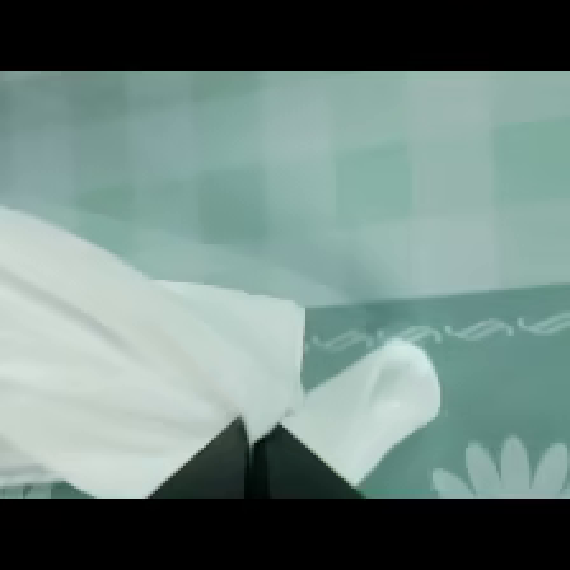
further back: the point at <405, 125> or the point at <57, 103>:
point at <57, 103>
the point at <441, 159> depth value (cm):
32.2
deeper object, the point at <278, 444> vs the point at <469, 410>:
point at <469, 410>
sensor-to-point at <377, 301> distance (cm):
33.1
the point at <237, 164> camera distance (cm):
34.9
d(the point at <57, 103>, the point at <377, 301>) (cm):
24.0
